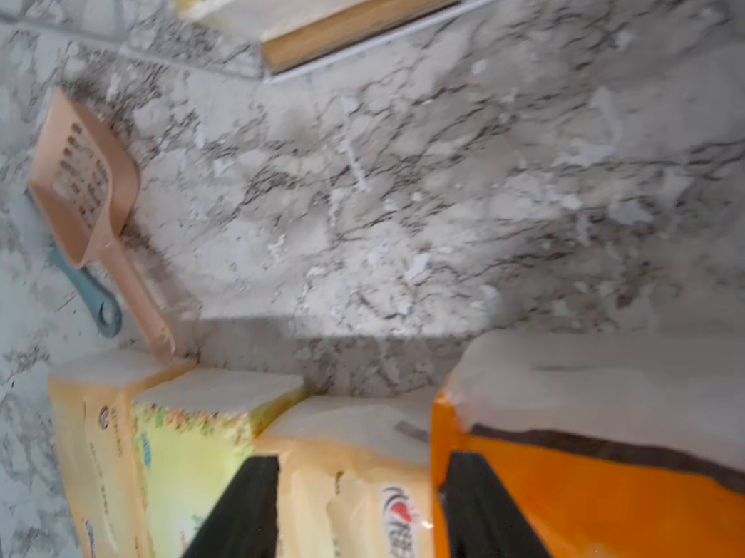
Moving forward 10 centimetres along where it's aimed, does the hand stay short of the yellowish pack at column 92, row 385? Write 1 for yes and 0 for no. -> 1
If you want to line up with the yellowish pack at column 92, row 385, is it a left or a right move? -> left
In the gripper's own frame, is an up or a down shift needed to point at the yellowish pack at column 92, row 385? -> down
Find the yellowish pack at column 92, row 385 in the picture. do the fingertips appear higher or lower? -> lower
